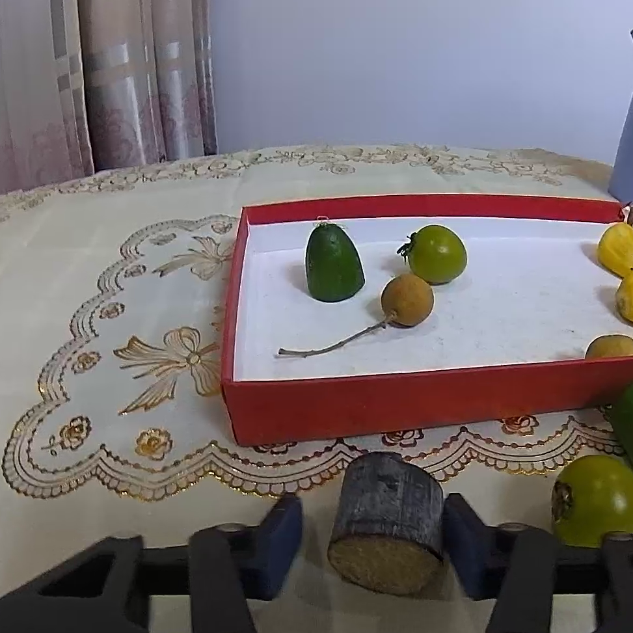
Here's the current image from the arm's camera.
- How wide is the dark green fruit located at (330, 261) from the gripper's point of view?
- The dark green fruit located at (330, 261): about 3.1 cm.
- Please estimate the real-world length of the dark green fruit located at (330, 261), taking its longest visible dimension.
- Maybe 4.5 cm.
